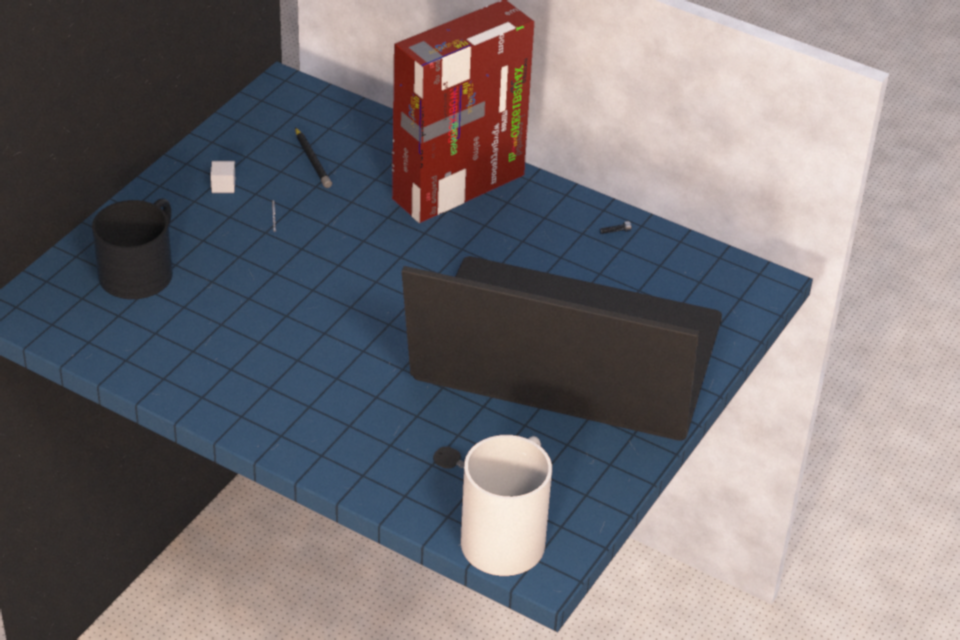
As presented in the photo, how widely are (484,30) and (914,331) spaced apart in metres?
1.276

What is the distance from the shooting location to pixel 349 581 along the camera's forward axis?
9.537 ft

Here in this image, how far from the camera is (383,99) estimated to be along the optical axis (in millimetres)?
2729

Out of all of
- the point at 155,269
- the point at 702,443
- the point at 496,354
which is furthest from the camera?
the point at 702,443

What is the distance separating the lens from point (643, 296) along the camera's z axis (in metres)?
2.345

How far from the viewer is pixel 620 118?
2.522 metres

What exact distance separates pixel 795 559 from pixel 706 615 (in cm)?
17.7

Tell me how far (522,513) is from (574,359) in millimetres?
211

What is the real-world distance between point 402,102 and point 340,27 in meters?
0.373

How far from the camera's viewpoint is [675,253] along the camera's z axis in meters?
2.422

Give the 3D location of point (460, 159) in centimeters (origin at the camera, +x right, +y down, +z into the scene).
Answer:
(-2.3, -19.2, 242.4)

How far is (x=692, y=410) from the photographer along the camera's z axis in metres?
2.212

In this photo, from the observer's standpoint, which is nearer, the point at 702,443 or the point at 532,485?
the point at 532,485

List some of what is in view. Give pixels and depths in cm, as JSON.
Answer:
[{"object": "box", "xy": [461, 109], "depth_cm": 237.2}, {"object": "cube", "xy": [223, 177], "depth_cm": 245.8}]

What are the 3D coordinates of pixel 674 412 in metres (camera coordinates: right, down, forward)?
(0.206, 0.098, 2.149)

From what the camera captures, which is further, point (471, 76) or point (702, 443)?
point (702, 443)

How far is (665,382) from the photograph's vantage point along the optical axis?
2109 millimetres

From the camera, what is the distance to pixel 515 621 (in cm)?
286.5
